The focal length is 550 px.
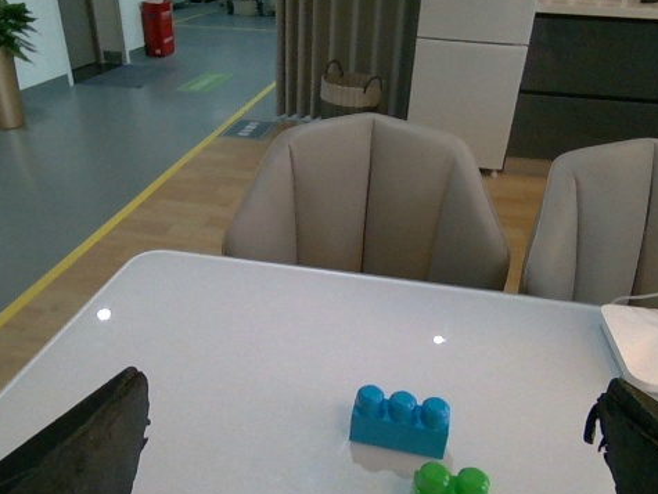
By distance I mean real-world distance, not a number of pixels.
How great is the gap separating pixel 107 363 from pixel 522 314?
1.828ft

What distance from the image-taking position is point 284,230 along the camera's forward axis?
92.7 cm

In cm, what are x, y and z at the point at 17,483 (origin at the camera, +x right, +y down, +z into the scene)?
(-3.9, 3.0, 6.7)

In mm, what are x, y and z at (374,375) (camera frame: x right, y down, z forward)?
(54, 152, 647)

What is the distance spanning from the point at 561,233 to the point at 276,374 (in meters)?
0.508

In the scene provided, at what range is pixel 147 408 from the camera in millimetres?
100

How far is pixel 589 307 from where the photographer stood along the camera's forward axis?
795 millimetres

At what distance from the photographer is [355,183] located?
0.915m

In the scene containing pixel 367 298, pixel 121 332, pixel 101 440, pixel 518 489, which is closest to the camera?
pixel 101 440

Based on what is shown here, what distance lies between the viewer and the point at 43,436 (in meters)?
0.076

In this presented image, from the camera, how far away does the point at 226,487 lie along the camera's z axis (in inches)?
19.47

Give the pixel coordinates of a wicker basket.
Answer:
[351,85]

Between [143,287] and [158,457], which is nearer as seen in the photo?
[158,457]

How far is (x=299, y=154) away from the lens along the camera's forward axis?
906 mm

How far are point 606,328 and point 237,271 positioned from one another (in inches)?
20.99

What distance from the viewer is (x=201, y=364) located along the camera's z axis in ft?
2.150

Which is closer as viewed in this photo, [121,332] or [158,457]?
[158,457]

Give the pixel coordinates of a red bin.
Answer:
(158, 25)

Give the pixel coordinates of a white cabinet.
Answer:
(481,39)

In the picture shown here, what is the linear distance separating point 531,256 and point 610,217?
140 mm
